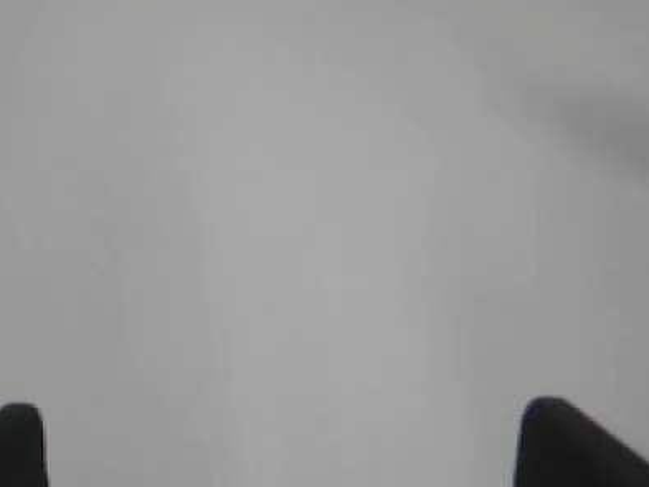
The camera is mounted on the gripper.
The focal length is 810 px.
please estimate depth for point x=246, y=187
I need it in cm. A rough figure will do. 48 cm
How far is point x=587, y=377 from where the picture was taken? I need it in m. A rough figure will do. 0.40 m
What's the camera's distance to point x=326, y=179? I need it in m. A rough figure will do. 0.49 m
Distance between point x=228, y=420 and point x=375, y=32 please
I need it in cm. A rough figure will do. 32 cm
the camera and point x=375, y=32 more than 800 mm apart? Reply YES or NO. NO
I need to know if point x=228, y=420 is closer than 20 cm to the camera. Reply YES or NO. NO
